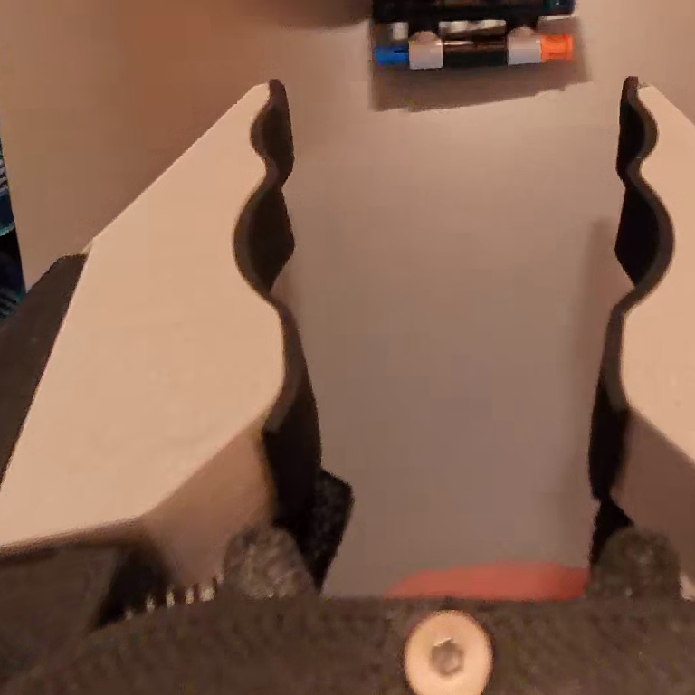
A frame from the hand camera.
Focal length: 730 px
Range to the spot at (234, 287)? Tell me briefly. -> It's about 89 millimeters away.
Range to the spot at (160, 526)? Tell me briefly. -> It's about 71 millimeters away.
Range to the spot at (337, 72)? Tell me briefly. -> It's about 176 millimeters away.
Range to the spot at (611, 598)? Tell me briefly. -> It's about 61 millimeters away.
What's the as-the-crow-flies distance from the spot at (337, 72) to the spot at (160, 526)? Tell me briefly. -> Around 135 millimeters.
